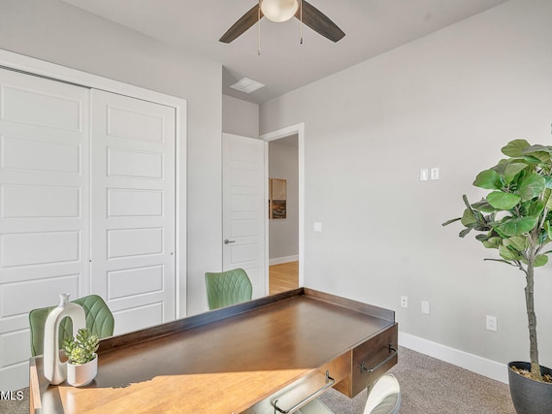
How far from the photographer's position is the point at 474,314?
8.03 feet

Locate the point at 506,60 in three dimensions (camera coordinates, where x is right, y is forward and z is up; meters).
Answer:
(1.78, 2.31, 1.13)

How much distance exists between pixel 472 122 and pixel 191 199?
8.65ft

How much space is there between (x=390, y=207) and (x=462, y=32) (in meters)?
1.60

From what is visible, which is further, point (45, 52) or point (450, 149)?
point (450, 149)

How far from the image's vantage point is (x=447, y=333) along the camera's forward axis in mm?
2591

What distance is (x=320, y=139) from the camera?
362 cm

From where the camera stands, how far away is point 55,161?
2199 millimetres

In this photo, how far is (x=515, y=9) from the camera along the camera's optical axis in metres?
2.26

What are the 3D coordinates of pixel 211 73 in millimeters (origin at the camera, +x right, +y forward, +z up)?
(-707, 3155, 1471)

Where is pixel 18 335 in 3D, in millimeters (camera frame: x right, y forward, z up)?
(-1894, 2059, -949)

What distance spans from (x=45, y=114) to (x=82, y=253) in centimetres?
112

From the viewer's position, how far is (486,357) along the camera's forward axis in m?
2.39

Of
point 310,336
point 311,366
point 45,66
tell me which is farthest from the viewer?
point 45,66

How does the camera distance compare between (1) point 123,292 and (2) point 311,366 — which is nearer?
(2) point 311,366

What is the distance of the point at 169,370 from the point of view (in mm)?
1023

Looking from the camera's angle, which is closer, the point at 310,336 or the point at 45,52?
the point at 310,336

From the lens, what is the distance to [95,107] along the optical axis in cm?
239

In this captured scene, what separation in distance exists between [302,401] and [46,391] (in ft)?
2.72

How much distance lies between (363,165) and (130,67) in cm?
249

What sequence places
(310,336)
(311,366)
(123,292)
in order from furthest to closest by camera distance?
(123,292) > (310,336) > (311,366)

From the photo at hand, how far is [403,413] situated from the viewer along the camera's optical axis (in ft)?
6.21

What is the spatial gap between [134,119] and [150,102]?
25cm
